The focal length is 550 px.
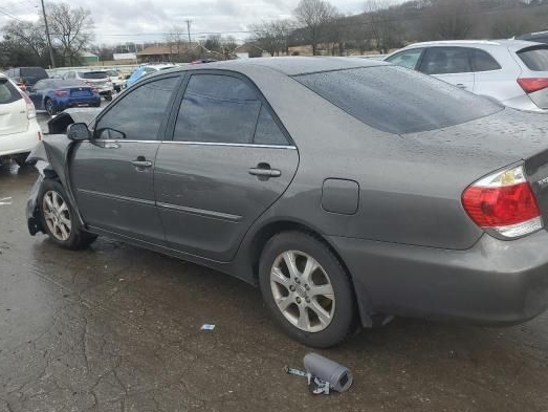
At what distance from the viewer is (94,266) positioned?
4.70m

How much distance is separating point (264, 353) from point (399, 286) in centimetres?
97

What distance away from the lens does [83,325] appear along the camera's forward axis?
3.66 meters

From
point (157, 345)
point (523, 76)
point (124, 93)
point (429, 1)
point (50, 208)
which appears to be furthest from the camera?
point (429, 1)

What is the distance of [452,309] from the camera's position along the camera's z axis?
8.34ft

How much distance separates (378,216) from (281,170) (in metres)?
0.65

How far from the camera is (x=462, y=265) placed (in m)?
2.43

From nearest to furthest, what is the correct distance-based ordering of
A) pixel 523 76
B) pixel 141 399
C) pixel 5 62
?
1. pixel 141 399
2. pixel 523 76
3. pixel 5 62

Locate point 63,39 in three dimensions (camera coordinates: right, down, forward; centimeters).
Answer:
(-3008, -2382, 7932)

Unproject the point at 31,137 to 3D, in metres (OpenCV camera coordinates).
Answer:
(-3.73, -1.05, 8.59)

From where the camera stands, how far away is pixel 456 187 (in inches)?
95.5

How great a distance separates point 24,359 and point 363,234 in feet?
6.98

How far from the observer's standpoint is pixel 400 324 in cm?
344

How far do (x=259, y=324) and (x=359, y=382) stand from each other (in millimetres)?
887

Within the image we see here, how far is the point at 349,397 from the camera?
2.75 meters

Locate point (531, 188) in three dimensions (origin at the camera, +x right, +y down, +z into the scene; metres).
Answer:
(1.17, -0.08, 2.47)

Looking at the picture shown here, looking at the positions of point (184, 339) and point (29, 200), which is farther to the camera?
point (29, 200)

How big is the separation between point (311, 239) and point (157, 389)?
1.12 metres

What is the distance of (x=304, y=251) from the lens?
2982 mm

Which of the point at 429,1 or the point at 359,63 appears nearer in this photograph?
the point at 359,63

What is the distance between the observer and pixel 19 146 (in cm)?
845

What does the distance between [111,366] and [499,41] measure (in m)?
7.42

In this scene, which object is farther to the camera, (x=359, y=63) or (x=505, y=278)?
(x=359, y=63)
